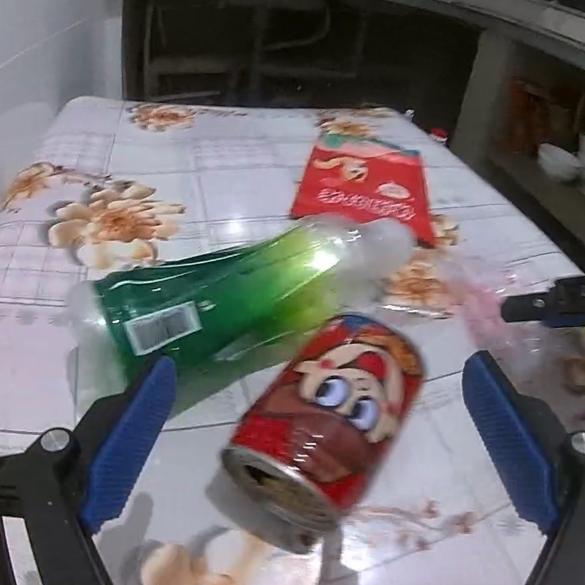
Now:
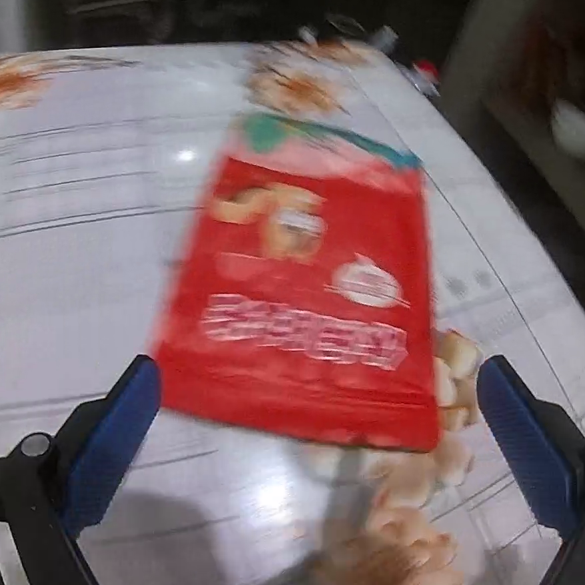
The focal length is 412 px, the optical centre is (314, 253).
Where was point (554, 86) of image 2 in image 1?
[540, 134]
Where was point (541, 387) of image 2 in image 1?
[507, 246]
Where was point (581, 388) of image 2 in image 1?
[538, 253]
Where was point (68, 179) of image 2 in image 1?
[230, 154]
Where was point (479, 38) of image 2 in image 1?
[476, 104]
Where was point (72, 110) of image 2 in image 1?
[218, 130]
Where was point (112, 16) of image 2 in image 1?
hidden
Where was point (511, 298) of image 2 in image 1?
[484, 212]
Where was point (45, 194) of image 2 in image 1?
[218, 159]
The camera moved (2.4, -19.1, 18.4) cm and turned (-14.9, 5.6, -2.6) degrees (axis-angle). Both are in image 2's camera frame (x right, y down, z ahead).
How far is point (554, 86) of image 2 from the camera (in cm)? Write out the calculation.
Match in image 1: (540, 134)
Lens distortion: too large to triangulate
Depth by eye: about 74.8 cm
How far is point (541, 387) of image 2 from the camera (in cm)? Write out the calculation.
Match in image 1: (507, 246)
Lens distortion: too large to triangulate
Depth by eye: about 22.3 cm
